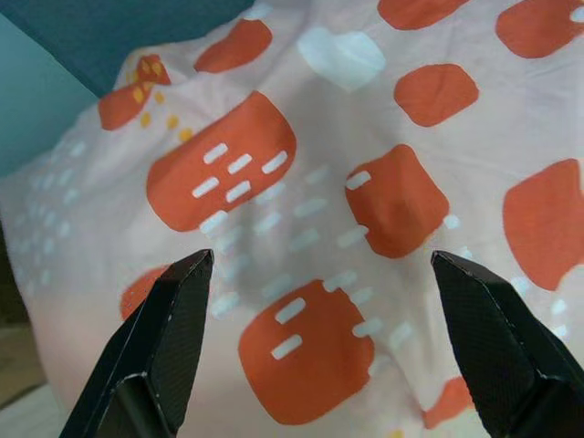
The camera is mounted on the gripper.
(1) Looking at this photo, what's the depth of the pillow seen at (301, 210), in cm?
Solution: 18 centimetres
(2) Distance from the point at (306, 402) to the pillow seen at (301, 210), in cm?
Solution: 9 centimetres
(3) Find the depth of the point at (107, 232). [cm]
Solution: 23 centimetres
(4) I need to know which of the point at (306, 402) and the point at (261, 201) is farther from the camera.
Solution: the point at (261, 201)
(5) Find the distance between the point at (107, 232) and the point at (337, 265). [cm]
Solution: 15 centimetres
